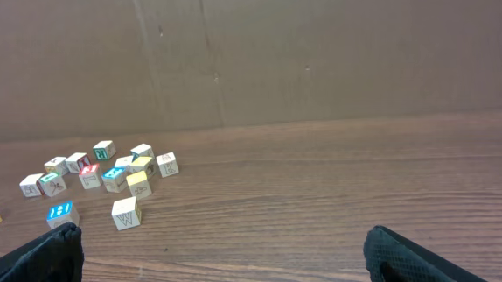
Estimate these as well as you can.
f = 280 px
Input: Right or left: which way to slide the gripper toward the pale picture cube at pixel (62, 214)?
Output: left
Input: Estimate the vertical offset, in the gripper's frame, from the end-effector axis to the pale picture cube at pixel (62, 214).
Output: 19.4 cm down
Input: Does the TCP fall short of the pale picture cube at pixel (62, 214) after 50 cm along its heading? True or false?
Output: false
